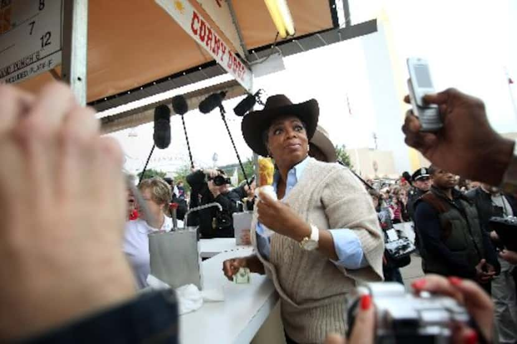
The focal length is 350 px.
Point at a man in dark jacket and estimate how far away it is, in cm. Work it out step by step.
Position in the image: (453, 232)
Opposite edges: (429, 168), (488, 291)
Span in the image = √((488 − 429)² + (291 − 168)²) = 136 px
True span ≈ 87.7 cm
Depth = focal length × true span ÷ span in the image = 350 × 87.7 ÷ 136 = 225.7 cm
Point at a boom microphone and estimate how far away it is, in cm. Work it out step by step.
Position in the image: (162, 127)
Opposite edges: (162, 104), (162, 148)
Span in the image = 148 − 104 = 44 px
True span ≈ 32.6 cm
Depth = focal length × true span ÷ span in the image = 350 × 32.6 ÷ 44 = 259.3 cm
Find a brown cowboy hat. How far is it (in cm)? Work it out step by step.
Position in the image: (274, 112)
Opposite edges: (242, 132), (317, 104)
Span in the image = √((317 − 242)² + (132 − 104)²) = 80 px
True span ≈ 36.5 cm
Depth = focal length × true span ÷ span in the image = 350 × 36.5 ÷ 80 = 159.7 cm
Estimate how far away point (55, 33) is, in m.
1.161
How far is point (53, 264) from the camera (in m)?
0.497
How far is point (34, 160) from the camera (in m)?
0.517
